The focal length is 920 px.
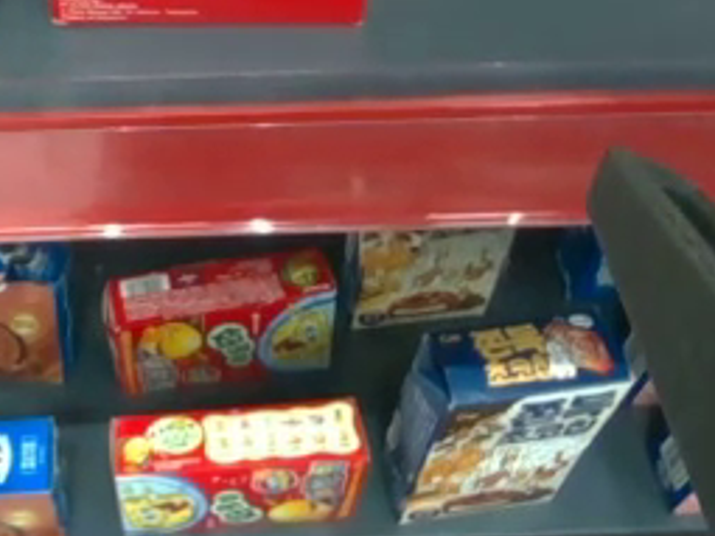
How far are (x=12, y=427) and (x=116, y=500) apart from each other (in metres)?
0.10

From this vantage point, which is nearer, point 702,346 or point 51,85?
point 702,346

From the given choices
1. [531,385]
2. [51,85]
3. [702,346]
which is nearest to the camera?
[702,346]

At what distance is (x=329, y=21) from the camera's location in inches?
11.02

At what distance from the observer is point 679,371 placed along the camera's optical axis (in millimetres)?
115

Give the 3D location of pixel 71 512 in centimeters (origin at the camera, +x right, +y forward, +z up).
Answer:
(-17.5, 55.0, -15.1)

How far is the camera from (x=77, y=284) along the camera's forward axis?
599 mm

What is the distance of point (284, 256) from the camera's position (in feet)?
1.93

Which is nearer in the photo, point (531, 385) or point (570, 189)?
point (570, 189)

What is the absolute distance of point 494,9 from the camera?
0.29 metres

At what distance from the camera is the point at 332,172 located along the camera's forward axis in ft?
0.90

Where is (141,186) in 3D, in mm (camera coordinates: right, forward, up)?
(-63, 265, 24)

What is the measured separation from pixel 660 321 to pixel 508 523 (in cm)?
49.8

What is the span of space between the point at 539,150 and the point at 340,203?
0.06 metres

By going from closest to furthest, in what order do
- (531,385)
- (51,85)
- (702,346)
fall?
1. (702,346)
2. (51,85)
3. (531,385)

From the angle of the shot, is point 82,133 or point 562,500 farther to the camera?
point 562,500

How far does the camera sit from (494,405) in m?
0.49

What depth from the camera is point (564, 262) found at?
67.5 cm

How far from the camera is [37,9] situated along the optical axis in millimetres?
267

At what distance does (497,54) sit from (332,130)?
55 mm

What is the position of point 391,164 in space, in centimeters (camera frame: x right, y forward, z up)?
(0.9, 27.6, 3.1)

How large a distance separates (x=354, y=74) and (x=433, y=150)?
0.03m

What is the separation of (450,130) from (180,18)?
0.09m
